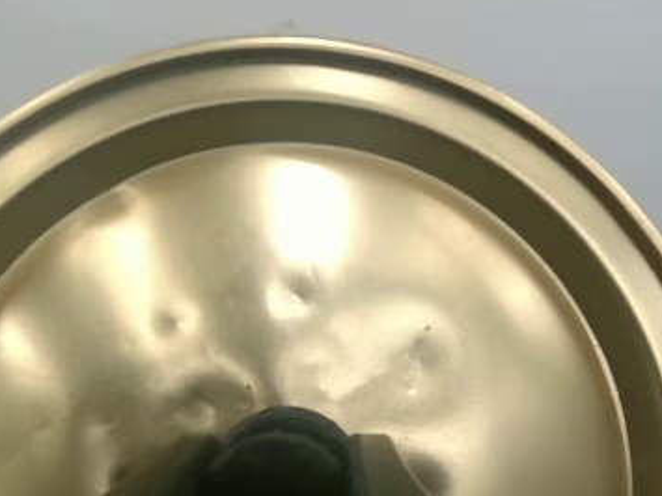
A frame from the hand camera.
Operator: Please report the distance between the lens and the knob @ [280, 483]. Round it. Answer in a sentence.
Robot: The distance between the lens and the knob @ [280, 483] is 11 cm.
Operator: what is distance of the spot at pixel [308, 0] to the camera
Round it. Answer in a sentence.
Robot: The spot at pixel [308, 0] sits 34 cm from the camera.
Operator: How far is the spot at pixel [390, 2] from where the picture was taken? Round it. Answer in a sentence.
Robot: The spot at pixel [390, 2] has a depth from the camera of 33 cm.
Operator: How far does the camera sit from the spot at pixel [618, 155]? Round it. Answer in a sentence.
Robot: Looking through the camera, the spot at pixel [618, 155] is about 32 cm away.
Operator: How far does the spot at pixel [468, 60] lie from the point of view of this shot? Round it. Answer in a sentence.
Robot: Looking through the camera, the spot at pixel [468, 60] is about 33 cm away.
